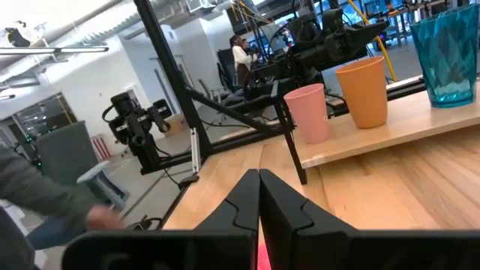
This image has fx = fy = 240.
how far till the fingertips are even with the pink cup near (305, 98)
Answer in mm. 367 mm
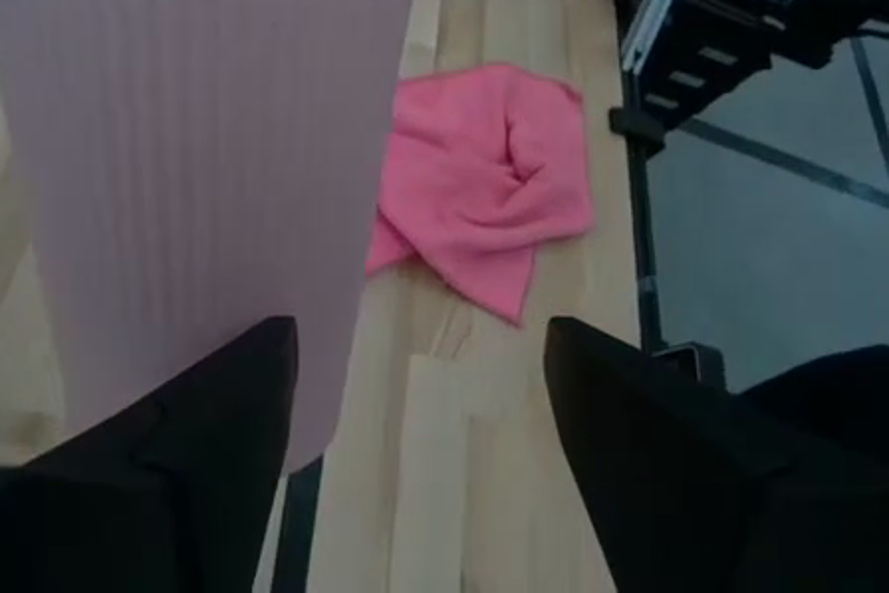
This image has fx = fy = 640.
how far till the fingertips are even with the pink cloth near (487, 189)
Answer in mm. 384 mm
